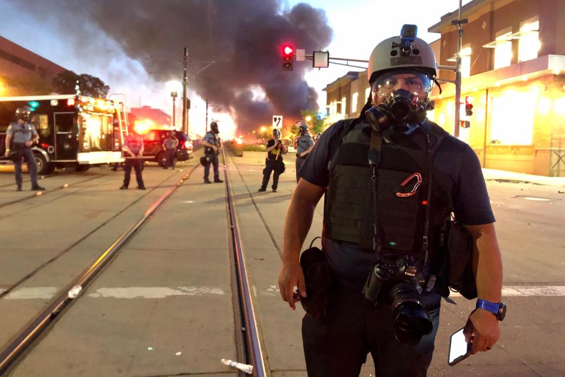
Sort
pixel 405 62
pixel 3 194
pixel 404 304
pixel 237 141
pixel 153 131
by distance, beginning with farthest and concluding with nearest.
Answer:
pixel 237 141 > pixel 153 131 > pixel 3 194 > pixel 405 62 > pixel 404 304

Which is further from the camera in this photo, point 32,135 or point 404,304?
point 32,135

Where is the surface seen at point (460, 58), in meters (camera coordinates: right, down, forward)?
(8.07, -5.88, 21.16)

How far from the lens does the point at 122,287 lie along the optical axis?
4.50 metres

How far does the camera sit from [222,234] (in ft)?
23.3

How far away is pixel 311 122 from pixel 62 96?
42.2 meters

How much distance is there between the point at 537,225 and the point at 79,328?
27.0 feet

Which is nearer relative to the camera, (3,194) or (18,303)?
(18,303)

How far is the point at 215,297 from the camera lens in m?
4.28

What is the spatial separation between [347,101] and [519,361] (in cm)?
5259

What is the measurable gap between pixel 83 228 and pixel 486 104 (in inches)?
983

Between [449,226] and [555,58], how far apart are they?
75.5 feet

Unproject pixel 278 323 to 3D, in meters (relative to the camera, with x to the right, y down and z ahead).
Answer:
(-0.04, 1.08, 3.75)

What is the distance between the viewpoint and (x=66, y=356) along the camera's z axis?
3070 millimetres

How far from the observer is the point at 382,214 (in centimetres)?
164

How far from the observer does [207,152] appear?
45.5 ft

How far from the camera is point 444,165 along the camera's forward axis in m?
1.67

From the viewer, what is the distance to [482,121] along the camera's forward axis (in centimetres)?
2697

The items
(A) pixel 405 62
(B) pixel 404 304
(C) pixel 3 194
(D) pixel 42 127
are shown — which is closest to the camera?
(B) pixel 404 304

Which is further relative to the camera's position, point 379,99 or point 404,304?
point 379,99

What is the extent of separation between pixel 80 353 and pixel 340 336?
216 centimetres

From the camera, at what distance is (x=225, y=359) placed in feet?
10.2

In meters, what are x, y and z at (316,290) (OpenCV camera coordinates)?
(0.12, 0.37, 1.70)
